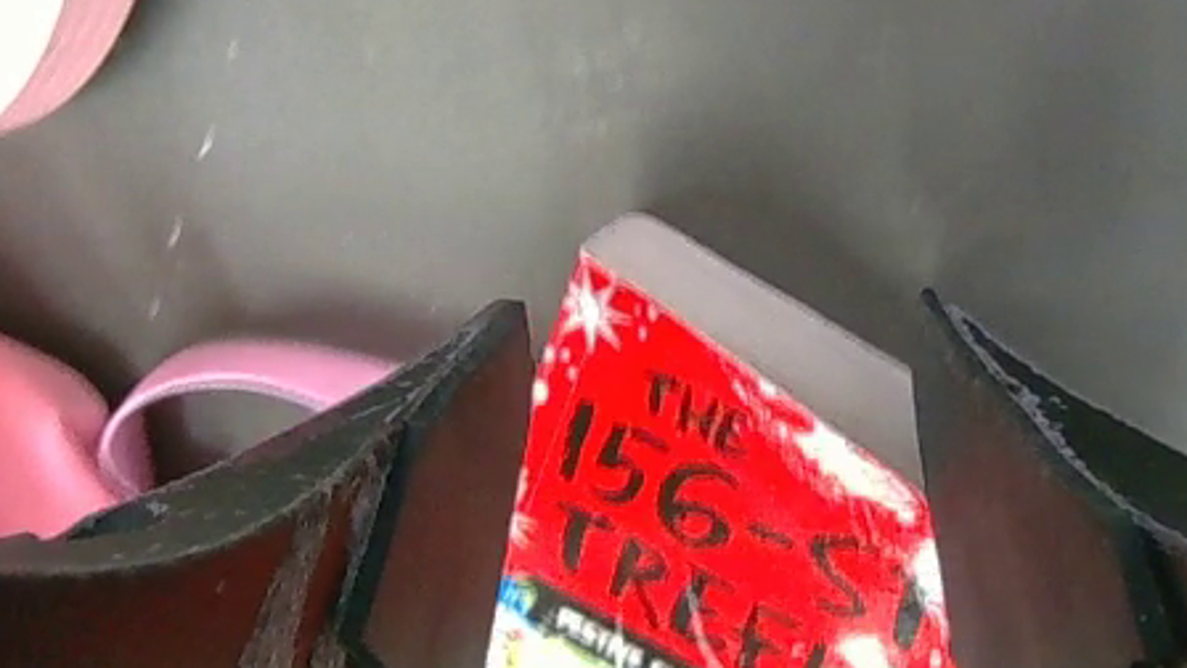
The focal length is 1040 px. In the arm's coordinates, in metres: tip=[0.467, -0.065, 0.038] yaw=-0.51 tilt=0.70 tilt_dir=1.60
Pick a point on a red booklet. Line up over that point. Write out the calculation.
Red booklet: at (724, 637)
Going straight down, the gripper lands at: (736, 310)
Error right in the image ≈ 0.002 m
Error up in the image ≈ -0.052 m
Image right, in the arm's axes = (cos(yaw), sin(yaw)) = (cos(-0.51), sin(-0.51)) = (0.873, -0.488)
Image up, in the arm's axes = (-sin(yaw), cos(yaw)) = (0.488, 0.873)
Move = error right × image right + error up × image up = 0.002 × (0.873, -0.488) + (-0.052) × (0.488, 0.873) = (-0.024, -0.046) m
Goal = tip + move = (0.467, -0.065) + (-0.024, -0.046) = (0.443, -0.111) m
Distance to move = √((-0.024)² + (-0.046)²) = 0.052 m
Already lined up (within 0.02 m)? 0.052 ≥ 0.02, so no
